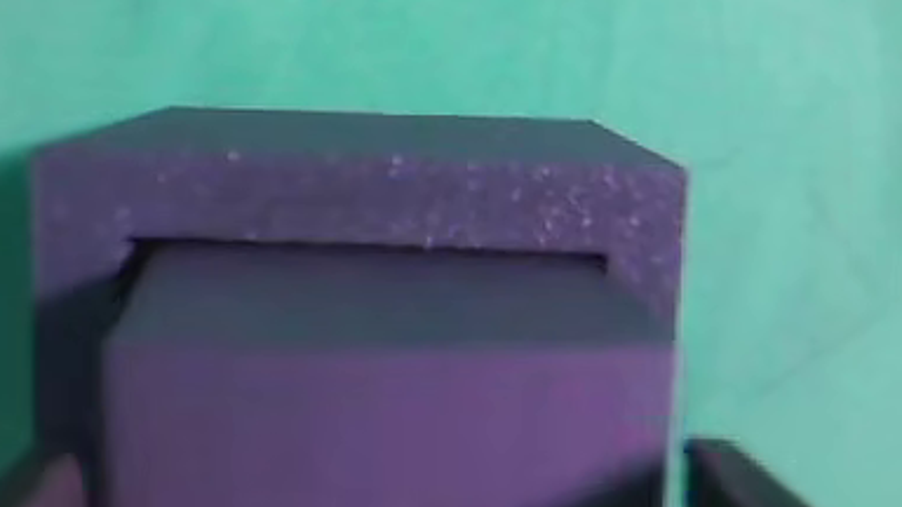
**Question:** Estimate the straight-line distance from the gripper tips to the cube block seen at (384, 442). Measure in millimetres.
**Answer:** 17

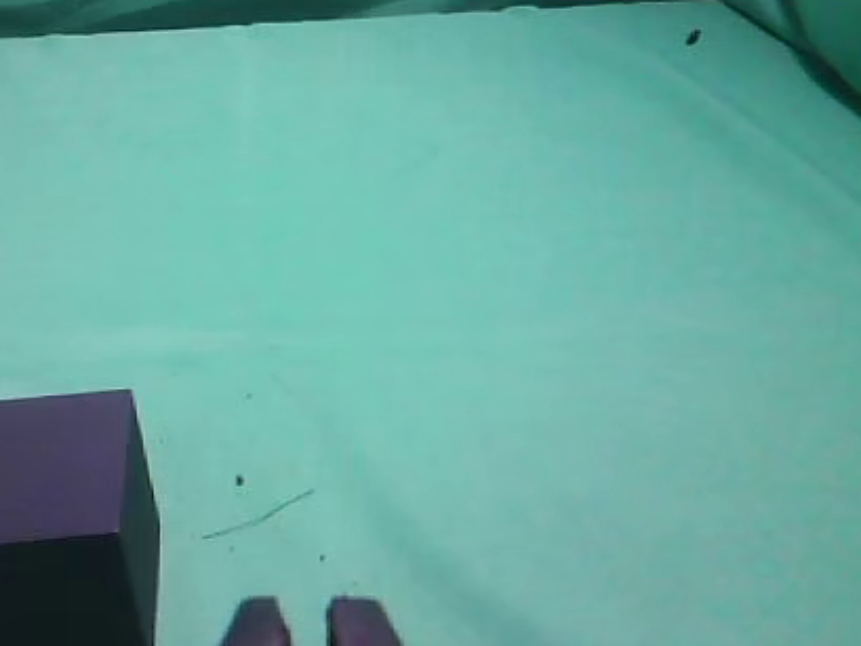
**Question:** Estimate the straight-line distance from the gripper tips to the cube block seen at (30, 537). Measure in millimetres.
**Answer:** 136

